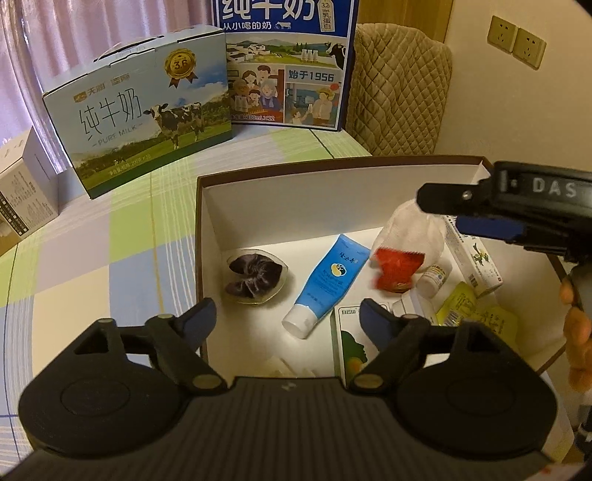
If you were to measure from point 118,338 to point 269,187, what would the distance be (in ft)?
0.67

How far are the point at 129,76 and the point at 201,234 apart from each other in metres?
0.26

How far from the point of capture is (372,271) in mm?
310

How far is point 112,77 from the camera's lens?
260mm

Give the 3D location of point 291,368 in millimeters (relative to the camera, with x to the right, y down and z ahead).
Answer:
(2, 126, 244)

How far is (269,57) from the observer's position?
380 millimetres

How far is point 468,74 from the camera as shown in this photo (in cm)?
56.9

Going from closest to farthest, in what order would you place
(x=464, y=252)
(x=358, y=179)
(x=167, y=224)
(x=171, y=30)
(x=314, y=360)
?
(x=314, y=360) → (x=358, y=179) → (x=464, y=252) → (x=167, y=224) → (x=171, y=30)

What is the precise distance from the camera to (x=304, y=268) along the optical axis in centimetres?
31.0

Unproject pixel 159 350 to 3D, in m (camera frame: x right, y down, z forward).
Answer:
(-0.039, 0.034, 0.072)

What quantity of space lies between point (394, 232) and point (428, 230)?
4.3 centimetres

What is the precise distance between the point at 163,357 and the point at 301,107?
0.47 meters

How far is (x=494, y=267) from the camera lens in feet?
0.92

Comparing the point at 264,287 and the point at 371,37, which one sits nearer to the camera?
the point at 264,287

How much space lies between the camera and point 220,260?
298 mm

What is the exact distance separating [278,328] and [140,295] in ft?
0.53

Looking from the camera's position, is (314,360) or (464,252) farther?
(464,252)

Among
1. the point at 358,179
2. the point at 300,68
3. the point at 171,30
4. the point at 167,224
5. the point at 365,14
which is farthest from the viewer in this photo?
the point at 171,30

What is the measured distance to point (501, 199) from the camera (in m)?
0.10

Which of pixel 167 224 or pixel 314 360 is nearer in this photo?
pixel 314 360

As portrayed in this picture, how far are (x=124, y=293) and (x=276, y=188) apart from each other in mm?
215

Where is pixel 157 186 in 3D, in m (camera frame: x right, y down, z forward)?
(-0.201, -0.077, 0.386)

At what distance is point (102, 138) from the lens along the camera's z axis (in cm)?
31.2
